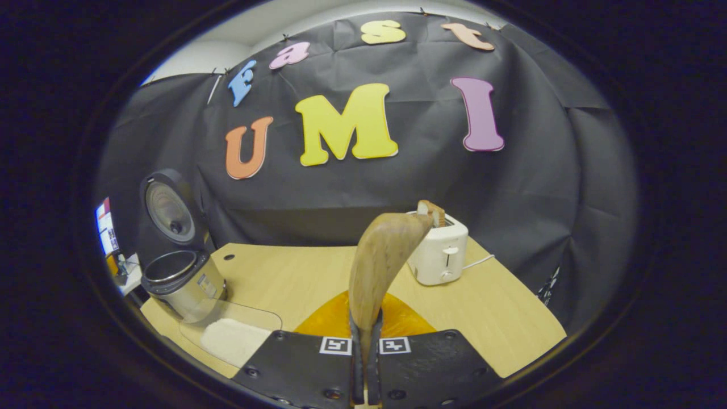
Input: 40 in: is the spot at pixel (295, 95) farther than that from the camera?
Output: no
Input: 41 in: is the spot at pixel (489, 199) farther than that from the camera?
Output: no
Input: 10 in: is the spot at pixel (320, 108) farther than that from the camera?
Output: yes
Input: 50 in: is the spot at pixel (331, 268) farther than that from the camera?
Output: no
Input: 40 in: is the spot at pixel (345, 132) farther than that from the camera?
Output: no
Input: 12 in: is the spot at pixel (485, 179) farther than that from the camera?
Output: yes
